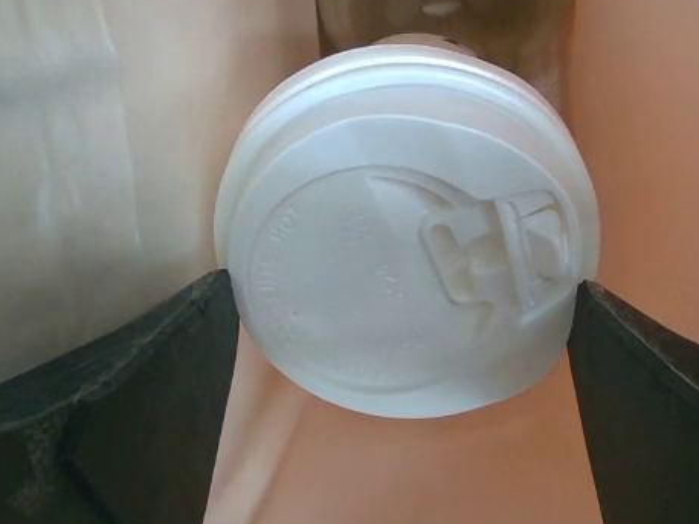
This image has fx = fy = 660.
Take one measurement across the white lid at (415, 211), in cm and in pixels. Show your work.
Actual size ≈ 8.3 cm
Edges: (331, 400), (482, 61)
Apparent size = √((482 − 331)² + (400 − 61)²) = 371 px
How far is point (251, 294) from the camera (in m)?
0.14
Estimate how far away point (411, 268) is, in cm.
13.6
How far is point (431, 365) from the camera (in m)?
0.15
